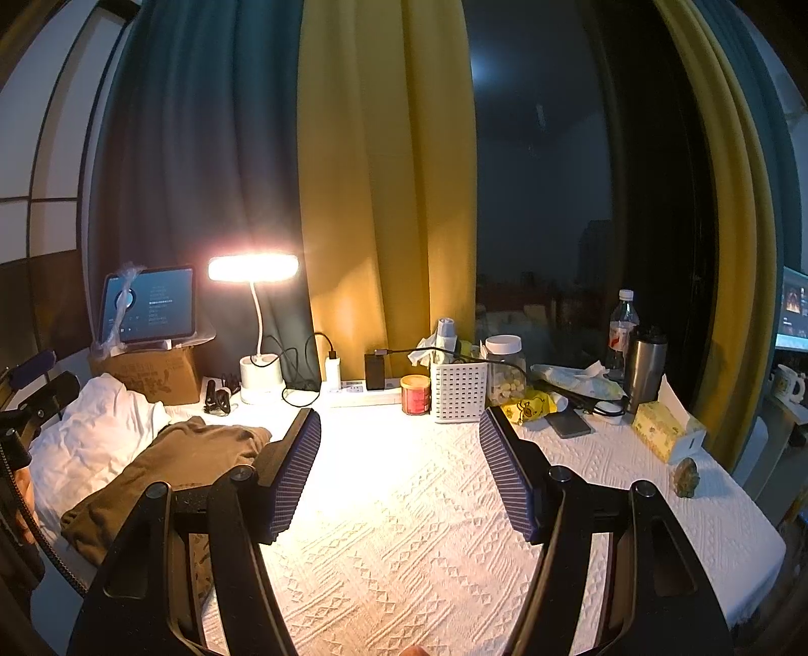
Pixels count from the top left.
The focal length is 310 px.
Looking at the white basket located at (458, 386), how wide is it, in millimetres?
95 mm
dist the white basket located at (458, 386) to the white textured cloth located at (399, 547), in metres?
0.295 m
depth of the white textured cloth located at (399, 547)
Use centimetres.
28.2 cm
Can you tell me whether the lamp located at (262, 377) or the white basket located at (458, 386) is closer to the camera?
the white basket
